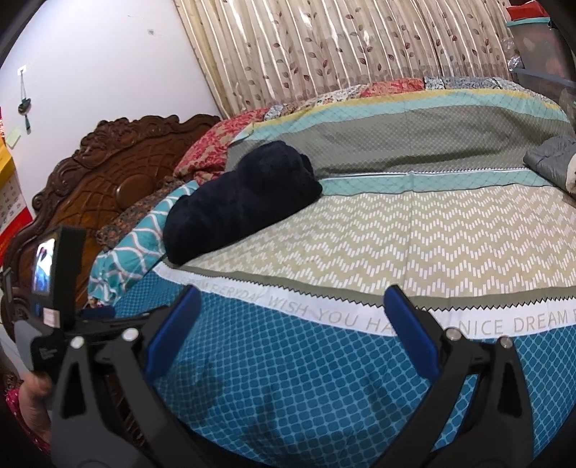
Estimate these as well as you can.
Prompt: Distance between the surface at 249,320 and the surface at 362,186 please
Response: 41.2 centimeters

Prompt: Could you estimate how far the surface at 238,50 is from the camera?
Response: 109.7 centimeters

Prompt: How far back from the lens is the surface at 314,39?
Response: 93.0 centimeters

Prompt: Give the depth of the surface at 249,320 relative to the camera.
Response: 32.0 centimeters

